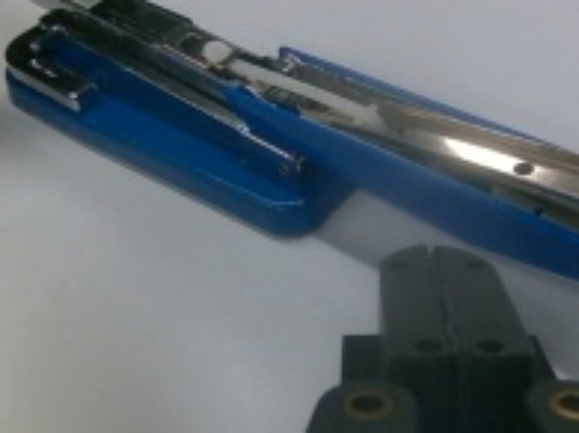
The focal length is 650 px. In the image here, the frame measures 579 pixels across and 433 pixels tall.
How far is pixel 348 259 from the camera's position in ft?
0.56

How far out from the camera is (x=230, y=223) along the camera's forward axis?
0.19m

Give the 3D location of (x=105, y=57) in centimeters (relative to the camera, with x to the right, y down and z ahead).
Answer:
(-5.5, -4.8, 20.9)

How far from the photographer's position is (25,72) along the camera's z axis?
22.4 cm

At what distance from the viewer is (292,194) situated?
176 mm

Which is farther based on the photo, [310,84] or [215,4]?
[215,4]

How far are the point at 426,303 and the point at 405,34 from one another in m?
0.18

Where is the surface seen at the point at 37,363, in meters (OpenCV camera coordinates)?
(-0.060, 0.036, 0.163)

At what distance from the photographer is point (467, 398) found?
7.4 cm

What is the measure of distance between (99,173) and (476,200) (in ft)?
0.40

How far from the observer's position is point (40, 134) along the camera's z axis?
0.23 meters

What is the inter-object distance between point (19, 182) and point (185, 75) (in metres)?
0.06

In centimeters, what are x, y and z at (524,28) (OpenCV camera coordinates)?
(8.8, -7.0, 23.6)

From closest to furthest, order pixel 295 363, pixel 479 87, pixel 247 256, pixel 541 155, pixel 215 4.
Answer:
1. pixel 541 155
2. pixel 295 363
3. pixel 247 256
4. pixel 479 87
5. pixel 215 4

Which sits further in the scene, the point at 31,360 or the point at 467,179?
the point at 31,360

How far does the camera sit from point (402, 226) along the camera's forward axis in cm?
17.7

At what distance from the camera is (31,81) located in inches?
8.81

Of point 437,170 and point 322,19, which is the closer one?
point 437,170

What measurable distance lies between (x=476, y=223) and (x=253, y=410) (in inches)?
2.58

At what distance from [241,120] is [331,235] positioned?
4.0 centimetres

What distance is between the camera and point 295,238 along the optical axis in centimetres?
17.9

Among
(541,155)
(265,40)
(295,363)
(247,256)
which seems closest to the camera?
(541,155)
